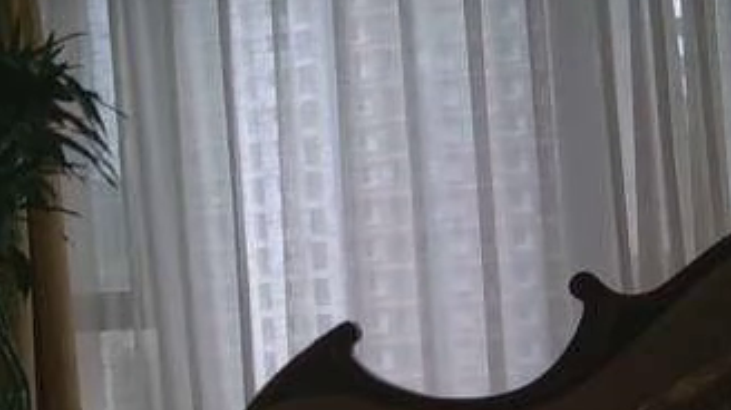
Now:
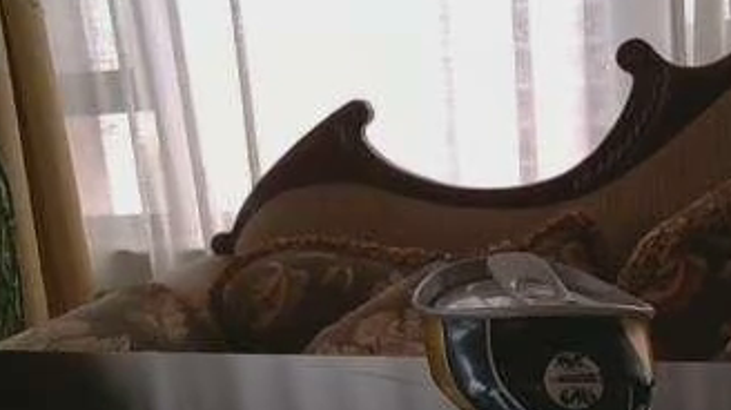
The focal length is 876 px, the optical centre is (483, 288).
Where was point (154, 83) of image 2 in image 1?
[160, 305]
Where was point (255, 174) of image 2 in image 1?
[249, 387]
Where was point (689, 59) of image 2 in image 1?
[635, 286]
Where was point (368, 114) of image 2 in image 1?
[357, 334]
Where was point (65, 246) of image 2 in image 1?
out of view
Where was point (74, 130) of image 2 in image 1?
[80, 345]
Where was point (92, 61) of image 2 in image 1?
[101, 284]
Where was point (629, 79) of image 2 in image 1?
[581, 305]
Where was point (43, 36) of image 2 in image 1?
[65, 264]
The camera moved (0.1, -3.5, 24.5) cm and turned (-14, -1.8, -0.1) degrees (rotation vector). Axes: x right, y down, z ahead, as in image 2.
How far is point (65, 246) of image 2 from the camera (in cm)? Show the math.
Match in image 1: out of view, so can't triangulate
Estimated depth: about 256.1 cm
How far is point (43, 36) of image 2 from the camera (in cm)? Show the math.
Match in image 1: (65, 264)
Lens distortion: small
Corrected for the turn = (65, 264) rotated by (14, 1.8, 0.1) degrees = (84, 45)
Parallax in x = 84 - 43 = 41 px
Pixels from centre = 84 - 483 = -399 px
Depth = (focal length * move right - pixels from centre * move ahead) / parallax = (876 * 0.1 - (-399) * 24.5) / 41 = (87.6 - (-9775.5)) / 41 = 9863.1 / 41 = 240.6 cm
